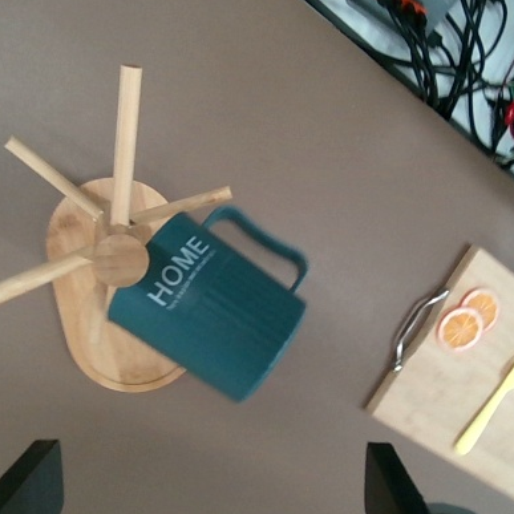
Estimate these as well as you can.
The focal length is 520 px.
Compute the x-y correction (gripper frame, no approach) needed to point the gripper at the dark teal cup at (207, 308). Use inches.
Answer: Left: 0.4 inches, then up: 1.4 inches
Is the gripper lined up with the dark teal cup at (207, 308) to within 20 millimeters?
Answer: No
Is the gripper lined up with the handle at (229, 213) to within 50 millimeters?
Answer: No
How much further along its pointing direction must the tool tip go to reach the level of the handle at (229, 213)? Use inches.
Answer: 15.0 inches
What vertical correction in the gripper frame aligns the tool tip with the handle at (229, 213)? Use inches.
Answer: Up: 3.8 inches
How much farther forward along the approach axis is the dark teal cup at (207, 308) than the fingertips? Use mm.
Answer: 124 millimeters
